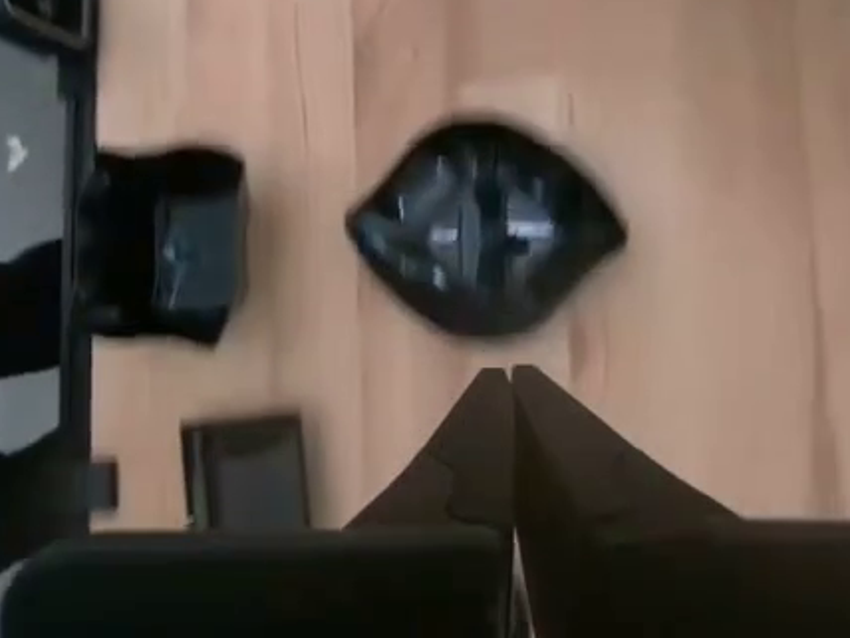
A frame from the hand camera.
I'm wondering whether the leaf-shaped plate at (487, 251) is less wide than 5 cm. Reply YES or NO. NO
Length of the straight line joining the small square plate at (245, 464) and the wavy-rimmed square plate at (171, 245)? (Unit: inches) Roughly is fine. 4 in
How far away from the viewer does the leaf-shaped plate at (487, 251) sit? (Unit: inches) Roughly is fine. 10 in
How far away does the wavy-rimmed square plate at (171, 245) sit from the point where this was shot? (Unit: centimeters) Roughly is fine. 30 cm
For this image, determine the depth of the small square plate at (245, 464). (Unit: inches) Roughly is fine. 11 in
